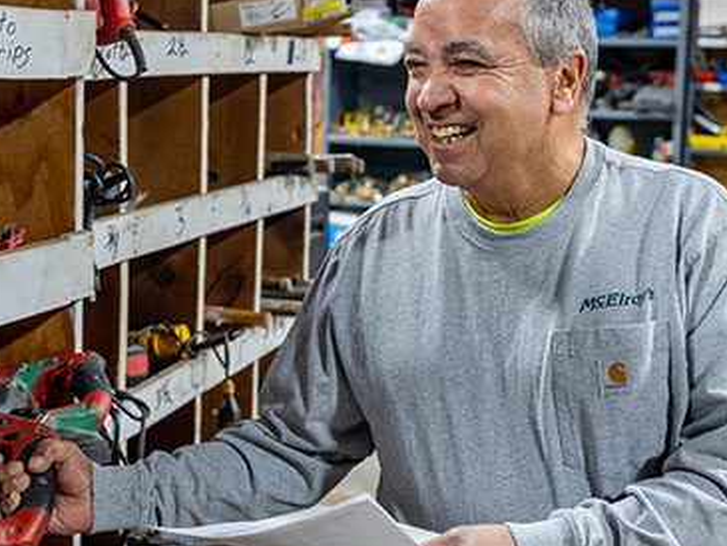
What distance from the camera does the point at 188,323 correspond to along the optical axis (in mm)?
2864

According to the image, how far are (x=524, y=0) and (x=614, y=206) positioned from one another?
32cm

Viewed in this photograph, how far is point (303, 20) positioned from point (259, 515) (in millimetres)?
1341

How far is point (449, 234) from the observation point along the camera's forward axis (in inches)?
75.4

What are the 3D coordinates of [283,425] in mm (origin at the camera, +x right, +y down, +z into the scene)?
(-125, 237, 1979)

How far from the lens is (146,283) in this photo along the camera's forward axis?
2.94 meters

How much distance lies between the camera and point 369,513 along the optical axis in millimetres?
1393

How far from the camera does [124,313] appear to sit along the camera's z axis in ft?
7.89

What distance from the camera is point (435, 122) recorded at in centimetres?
187

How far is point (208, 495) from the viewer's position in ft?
6.21

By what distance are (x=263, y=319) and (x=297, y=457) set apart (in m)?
1.19

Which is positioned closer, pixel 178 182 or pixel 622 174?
pixel 622 174

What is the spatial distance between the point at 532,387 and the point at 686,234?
309 millimetres

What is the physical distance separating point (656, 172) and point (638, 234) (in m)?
0.12

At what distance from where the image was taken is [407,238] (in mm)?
1954

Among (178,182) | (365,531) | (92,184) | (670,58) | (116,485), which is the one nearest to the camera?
(365,531)

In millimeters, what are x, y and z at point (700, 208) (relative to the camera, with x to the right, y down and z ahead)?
(472, -92, 1854)

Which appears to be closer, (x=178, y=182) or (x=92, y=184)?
(x=92, y=184)

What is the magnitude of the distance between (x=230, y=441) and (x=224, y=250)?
140cm

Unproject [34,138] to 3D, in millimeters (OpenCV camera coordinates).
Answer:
(-518, -212, 1954)

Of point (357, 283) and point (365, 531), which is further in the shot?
point (357, 283)

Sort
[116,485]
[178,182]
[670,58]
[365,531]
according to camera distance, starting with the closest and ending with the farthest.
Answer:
1. [365,531]
2. [116,485]
3. [178,182]
4. [670,58]

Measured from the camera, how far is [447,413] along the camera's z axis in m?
1.82
